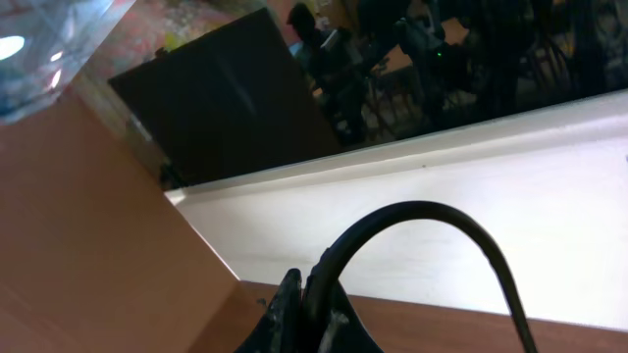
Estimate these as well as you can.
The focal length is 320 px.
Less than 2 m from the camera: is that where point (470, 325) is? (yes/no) Yes.
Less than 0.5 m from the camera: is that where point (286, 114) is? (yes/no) No.
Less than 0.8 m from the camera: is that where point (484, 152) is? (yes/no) Yes.
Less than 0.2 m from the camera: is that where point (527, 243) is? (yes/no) No.
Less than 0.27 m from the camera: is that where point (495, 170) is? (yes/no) No.
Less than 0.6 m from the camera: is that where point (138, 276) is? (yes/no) No.
